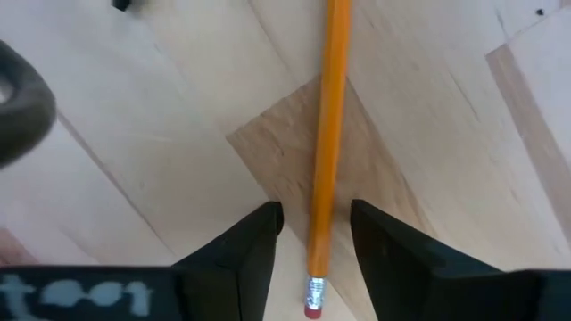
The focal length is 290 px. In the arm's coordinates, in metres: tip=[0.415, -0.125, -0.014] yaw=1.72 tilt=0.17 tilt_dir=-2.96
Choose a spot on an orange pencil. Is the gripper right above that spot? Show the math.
Orange pencil: pixel (326, 152)
Going straight down, the gripper lands at: (314, 213)
Error right in the picture ≈ 0.002 m
Error up in the picture ≈ 0.026 m
Picture right, in the arm's axes = (cos(yaw), sin(yaw)) = (cos(1.72), sin(1.72)) = (-0.149, 0.989)
Picture up, in the arm's axes = (-sin(yaw), cos(yaw)) = (-0.989, -0.149)
Move = error right × picture right + error up × picture up = 0.002 × (-0.149, 0.989) + 0.026 × (-0.989, -0.149) = (-0.026, -0.002) m
Goal = tip + move = (0.415, -0.125) + (-0.026, -0.002) = (0.389, -0.127) m
Length of the move = √((-0.026)² + (-0.002)²) = 0.026 m
Lined up (within 0.02 m)? 0.026 ≥ 0.02, so no
